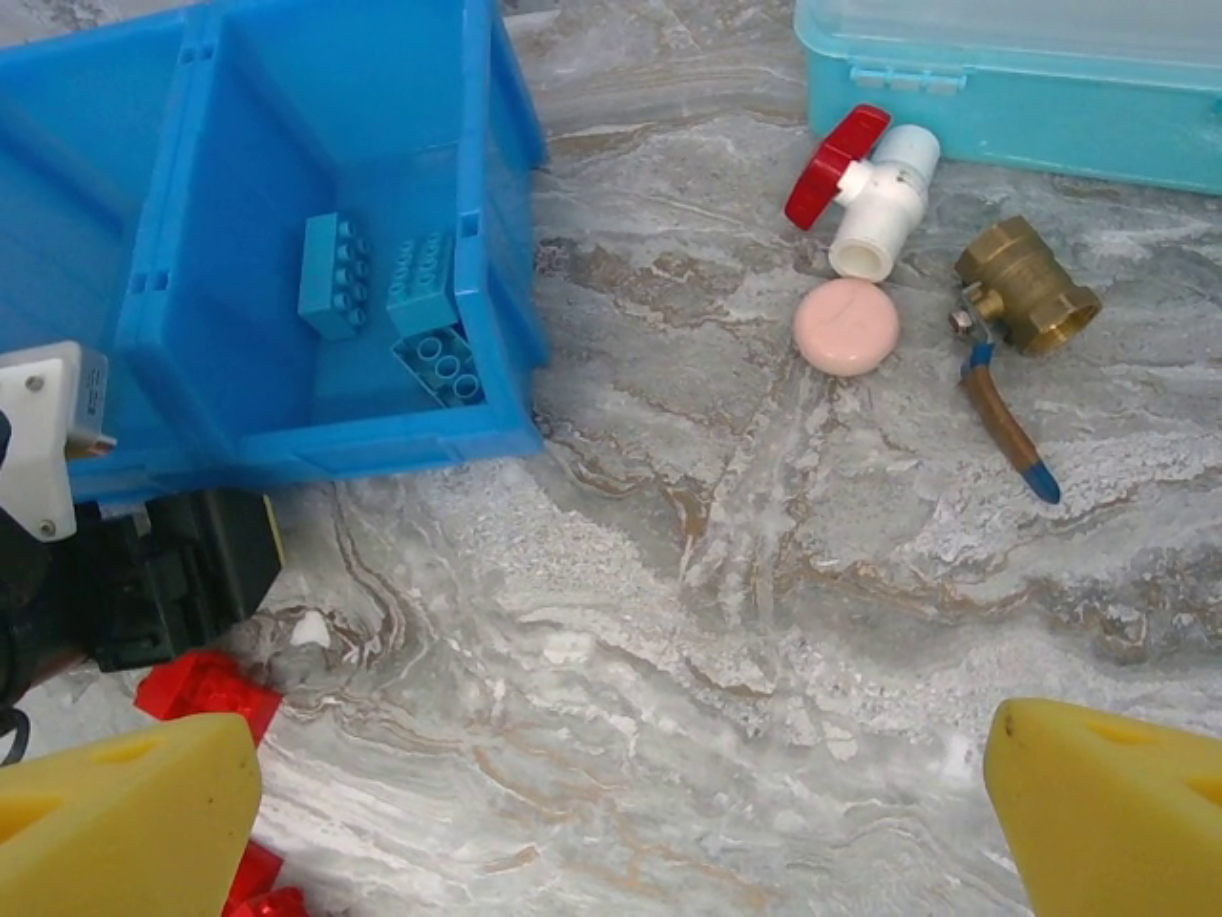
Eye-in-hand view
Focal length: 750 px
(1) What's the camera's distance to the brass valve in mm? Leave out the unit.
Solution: 332
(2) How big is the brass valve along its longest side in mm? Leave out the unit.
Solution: 61
